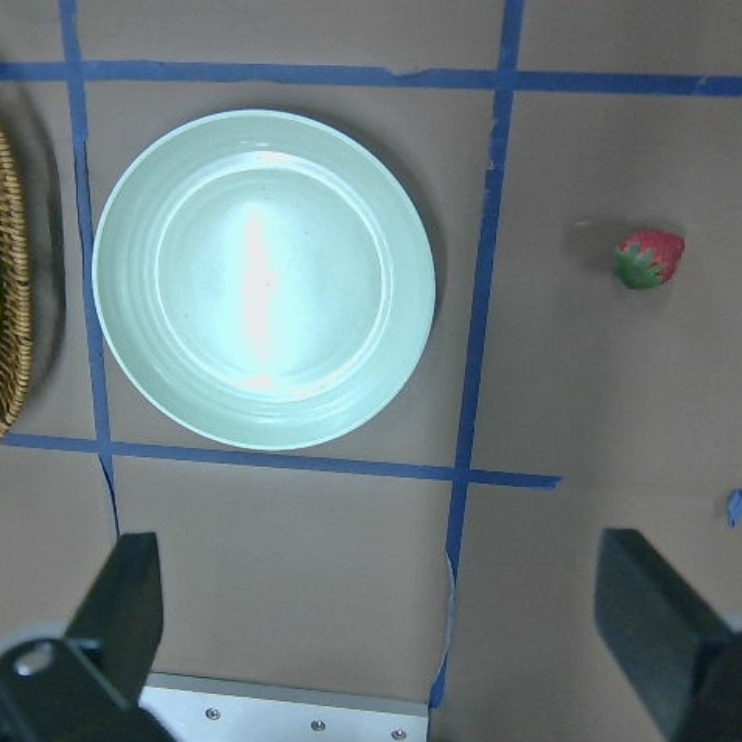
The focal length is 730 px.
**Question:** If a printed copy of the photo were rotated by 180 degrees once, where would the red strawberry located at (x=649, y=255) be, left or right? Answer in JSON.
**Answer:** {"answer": "left"}

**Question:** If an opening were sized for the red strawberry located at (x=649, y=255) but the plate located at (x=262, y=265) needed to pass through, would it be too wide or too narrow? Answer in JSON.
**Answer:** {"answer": "too narrow"}

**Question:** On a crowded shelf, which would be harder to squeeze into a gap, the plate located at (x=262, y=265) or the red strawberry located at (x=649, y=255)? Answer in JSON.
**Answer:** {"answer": "the plate"}

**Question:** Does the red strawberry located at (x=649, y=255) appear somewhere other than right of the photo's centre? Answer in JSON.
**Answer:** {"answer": "no"}

